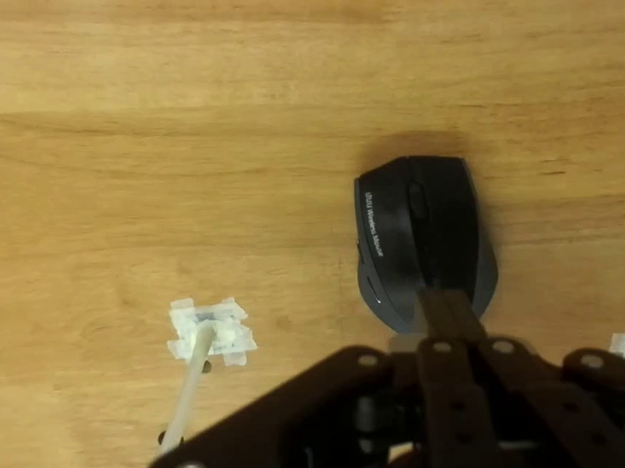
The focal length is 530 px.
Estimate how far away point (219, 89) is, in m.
0.248
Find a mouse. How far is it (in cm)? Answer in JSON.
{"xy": [390, 233], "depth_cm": 25.4}
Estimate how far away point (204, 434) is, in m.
0.096
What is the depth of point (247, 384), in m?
0.317
